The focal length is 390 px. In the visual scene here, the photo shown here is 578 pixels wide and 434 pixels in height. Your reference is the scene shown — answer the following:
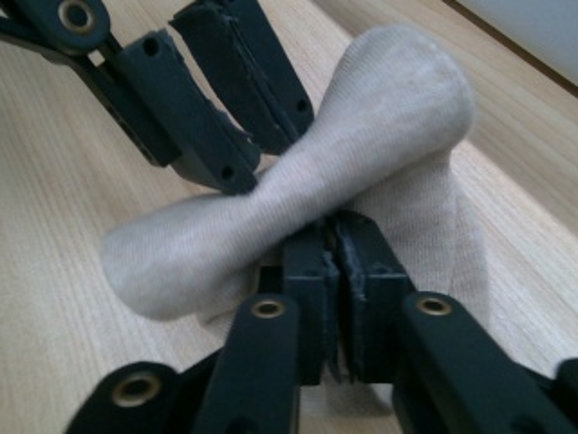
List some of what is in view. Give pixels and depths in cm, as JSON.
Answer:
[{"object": "beige knit cloth sock", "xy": [335, 170], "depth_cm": 7.5}]

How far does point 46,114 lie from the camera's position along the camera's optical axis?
161mm

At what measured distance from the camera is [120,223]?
5.37 inches

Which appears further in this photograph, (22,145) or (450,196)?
(22,145)

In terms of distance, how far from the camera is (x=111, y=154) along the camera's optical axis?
0.15m

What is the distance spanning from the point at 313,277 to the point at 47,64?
177mm

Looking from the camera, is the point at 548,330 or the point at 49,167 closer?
the point at 548,330

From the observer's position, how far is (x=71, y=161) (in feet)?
0.49

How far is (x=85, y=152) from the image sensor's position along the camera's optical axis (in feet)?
0.50

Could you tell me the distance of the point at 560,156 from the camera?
0.440 ft

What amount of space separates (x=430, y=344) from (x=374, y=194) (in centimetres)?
3.6

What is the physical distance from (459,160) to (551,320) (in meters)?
0.06

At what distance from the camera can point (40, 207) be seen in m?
0.14

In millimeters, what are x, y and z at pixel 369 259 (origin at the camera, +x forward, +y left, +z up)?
(65, -13, -7)

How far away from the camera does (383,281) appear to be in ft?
0.20

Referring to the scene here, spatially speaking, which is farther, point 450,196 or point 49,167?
point 49,167

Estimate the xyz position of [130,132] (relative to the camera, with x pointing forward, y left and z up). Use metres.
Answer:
(0.079, 0.032, 0.017)
